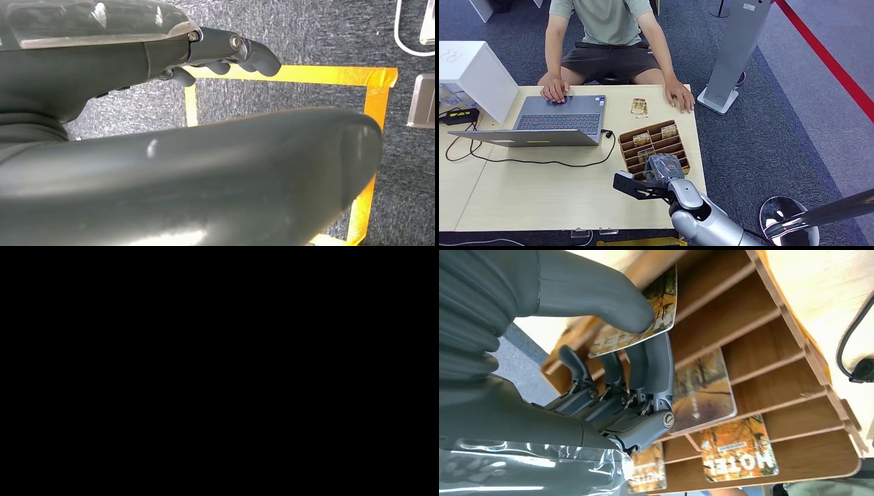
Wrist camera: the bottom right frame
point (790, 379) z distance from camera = 14.0 cm
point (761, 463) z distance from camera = 15.1 cm
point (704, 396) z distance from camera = 15.5 cm
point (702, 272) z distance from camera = 14.9 cm
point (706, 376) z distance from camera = 15.9 cm
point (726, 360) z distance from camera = 15.7 cm
